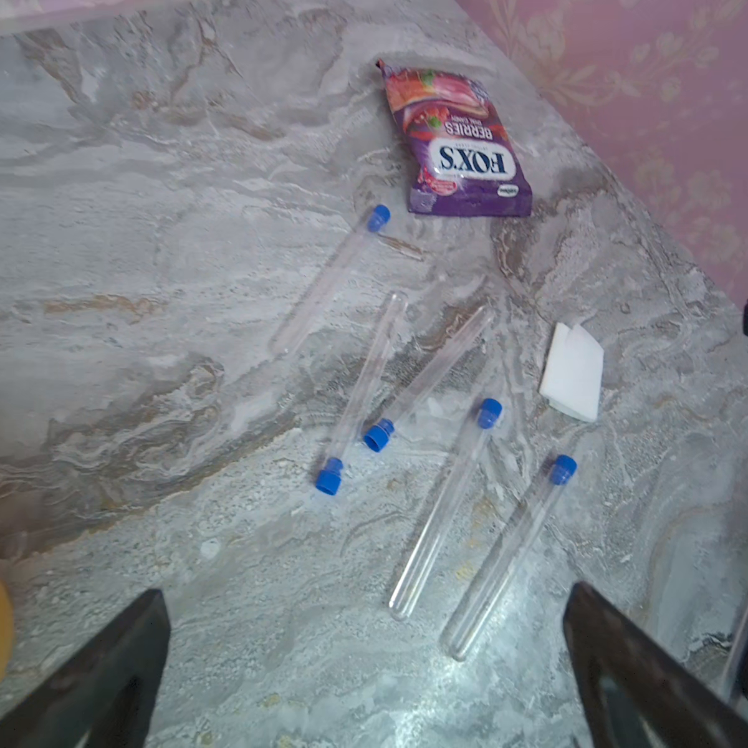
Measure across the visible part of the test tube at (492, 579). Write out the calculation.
Real size ≈ 15.9 cm
Edge pixels: (448, 653), (567, 456)
Size in the image = sqrt((567 - 448)^2 + (653 - 456)^2) = 230 px
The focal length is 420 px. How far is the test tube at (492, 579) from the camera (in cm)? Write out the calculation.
Depth = focal length * real size / size in the image = 420 * 15.9 / 230 = 29.0 cm
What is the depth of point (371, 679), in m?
0.247
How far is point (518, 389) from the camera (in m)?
0.352
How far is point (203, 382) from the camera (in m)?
0.279
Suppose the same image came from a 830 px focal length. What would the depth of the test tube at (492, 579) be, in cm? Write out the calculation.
Depth = focal length * real size / size in the image = 830 * 15.9 / 230 = 57.4 cm
